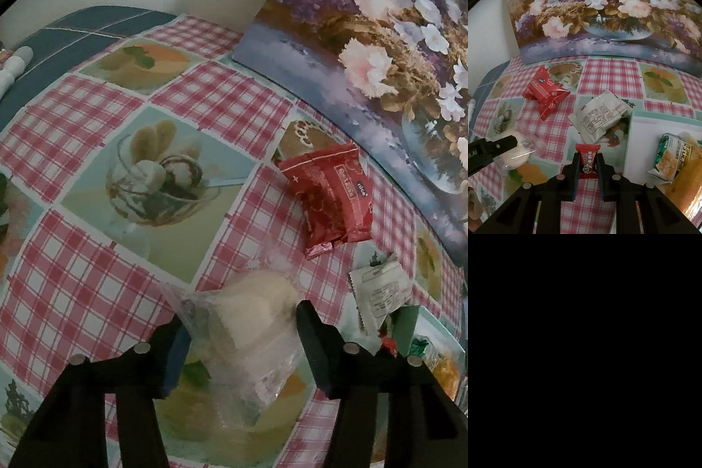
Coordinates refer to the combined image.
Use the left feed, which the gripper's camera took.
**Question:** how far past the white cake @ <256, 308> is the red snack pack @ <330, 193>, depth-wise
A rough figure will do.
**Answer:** Close to 41 millimetres.

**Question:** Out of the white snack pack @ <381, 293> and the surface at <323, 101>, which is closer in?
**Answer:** I'd say the white snack pack @ <381, 293>.

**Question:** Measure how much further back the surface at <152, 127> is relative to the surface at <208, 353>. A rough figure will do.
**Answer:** It's 54 millimetres farther away.

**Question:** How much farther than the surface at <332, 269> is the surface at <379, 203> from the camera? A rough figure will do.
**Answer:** Approximately 56 millimetres.

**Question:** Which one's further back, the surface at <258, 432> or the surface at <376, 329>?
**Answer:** The surface at <376, 329> is the farther one.

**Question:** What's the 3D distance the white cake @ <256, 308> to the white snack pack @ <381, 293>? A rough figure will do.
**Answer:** Around 144 millimetres.

